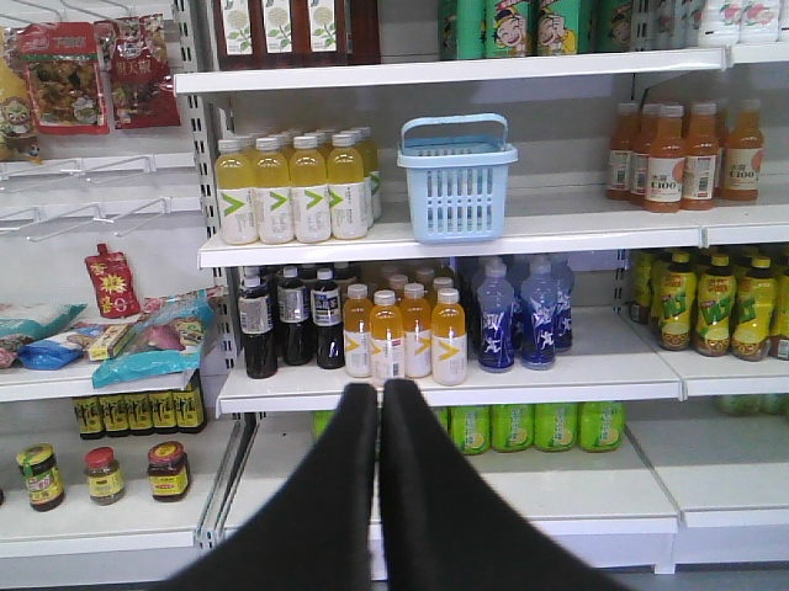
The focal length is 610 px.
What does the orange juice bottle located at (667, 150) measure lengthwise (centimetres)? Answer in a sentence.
Physically, the orange juice bottle located at (667, 150) is about 19.6 cm in length.
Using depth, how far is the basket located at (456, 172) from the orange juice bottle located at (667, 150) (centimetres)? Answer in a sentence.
Measured in 3D, the distance from the basket located at (456, 172) to the orange juice bottle located at (667, 150) is 43.4 cm.
